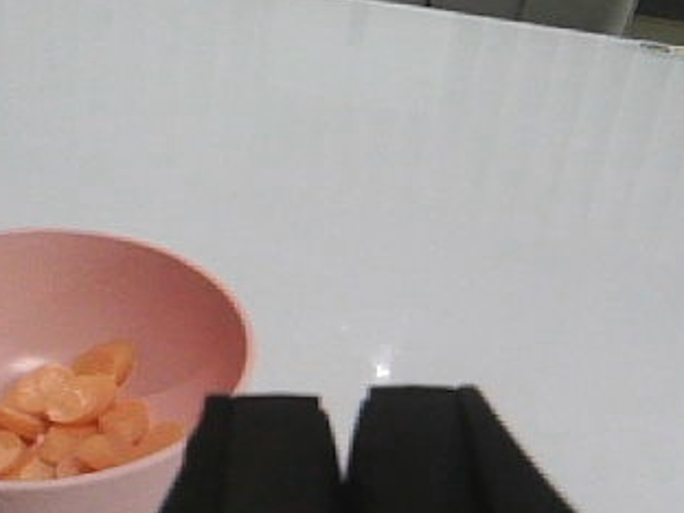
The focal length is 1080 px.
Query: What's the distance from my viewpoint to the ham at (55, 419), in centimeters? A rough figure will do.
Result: 37 centimeters
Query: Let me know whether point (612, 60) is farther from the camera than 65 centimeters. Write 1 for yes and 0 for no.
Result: 1
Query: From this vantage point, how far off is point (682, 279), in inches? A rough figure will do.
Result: 22 inches
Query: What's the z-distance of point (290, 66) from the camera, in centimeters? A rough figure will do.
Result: 74 centimeters
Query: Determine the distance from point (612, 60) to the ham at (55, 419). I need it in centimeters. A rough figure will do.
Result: 60 centimeters
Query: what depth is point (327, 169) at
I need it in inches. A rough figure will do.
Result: 24 inches
